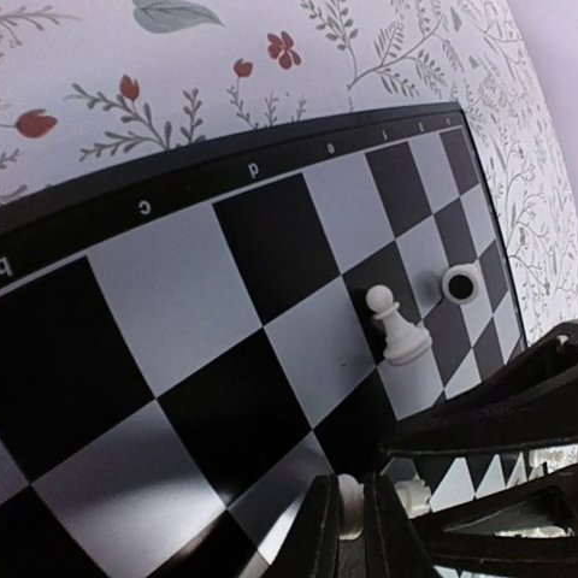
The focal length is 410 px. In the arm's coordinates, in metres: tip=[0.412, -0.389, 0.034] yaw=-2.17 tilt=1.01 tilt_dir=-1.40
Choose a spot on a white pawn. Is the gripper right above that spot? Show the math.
White pawn: at (408, 342)
Where the gripper would land: (351, 491)
Error right in the image: about 0.027 m
Error up in the image: about 0.038 m
Image right, in the arm's axes = (cos(yaw), sin(yaw)) = (cos(-2.17), sin(-2.17)) = (-0.564, -0.826)
Image up, in the arm's axes = (-sin(yaw), cos(yaw)) = (0.826, -0.564)
Move = error right * image right + error up * image up = 0.027 * (-0.564, -0.826) + 0.038 * (0.826, -0.564) = (0.016, -0.044) m
New position = tip + move = (0.412, -0.389) + (0.016, -0.044) = (0.428, -0.433) m
Length of the move = sqrt(0.016^2 + (-0.044)^2) = 0.047 m
Lined up (within 0.02 m)? 0.047 >= 0.02, so no
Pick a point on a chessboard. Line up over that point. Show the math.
Chessboard: at (176, 342)
Where the gripper would land: (351, 491)
Error right in the image: about -0.039 m
Error up in the image: about 0.036 m
Image right, in the arm's axes = (cos(yaw), sin(yaw)) = (cos(-2.17), sin(-2.17)) = (-0.564, -0.826)
Image up, in the arm's axes = (-sin(yaw), cos(yaw)) = (0.826, -0.564)
Move = error right * image right + error up * image up = -0.039 * (-0.564, -0.826) + 0.036 * (0.826, -0.564) = (0.052, 0.012) m
New position = tip + move = (0.412, -0.389) + (0.052, 0.012) = (0.464, -0.377) m
Length of the move = sqrt(0.052^2 + 0.012^2) = 0.053 m
Already lined up (within 0.02 m)? 0.053 >= 0.02, so no
